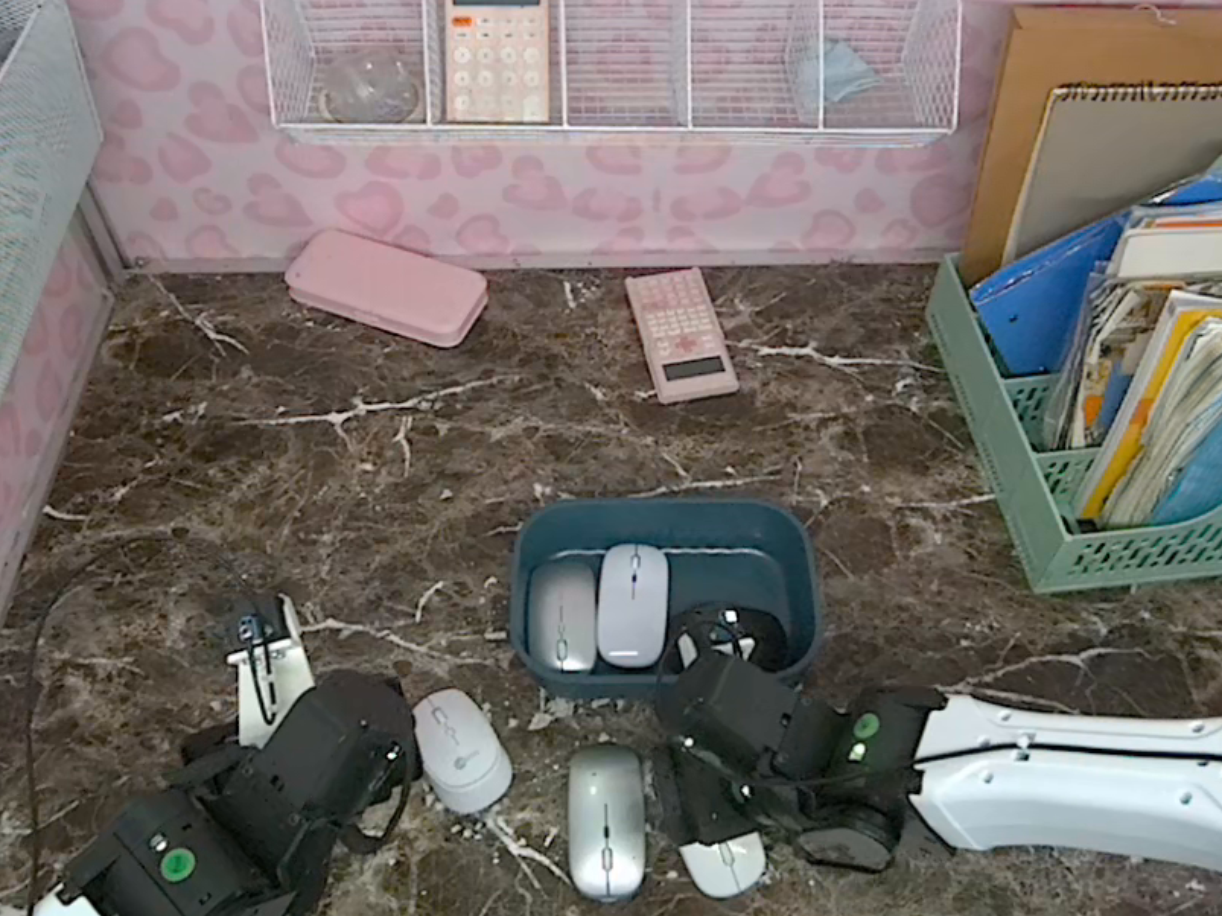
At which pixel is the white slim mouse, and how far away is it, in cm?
(725, 871), 81.6 cm
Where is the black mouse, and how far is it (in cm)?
(746, 632), 95.1 cm
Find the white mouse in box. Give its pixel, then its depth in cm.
(632, 580), 95.9 cm
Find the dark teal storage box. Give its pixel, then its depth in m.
(717, 550), 1.006 m
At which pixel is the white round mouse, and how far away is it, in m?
(467, 764), 0.863 m
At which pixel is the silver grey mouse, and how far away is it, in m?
(606, 787), 0.882 m
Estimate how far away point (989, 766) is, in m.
0.557
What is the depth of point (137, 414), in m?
1.111
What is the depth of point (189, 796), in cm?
57.0
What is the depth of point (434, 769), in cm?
86.9
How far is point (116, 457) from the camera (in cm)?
107.9
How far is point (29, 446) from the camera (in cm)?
111.5
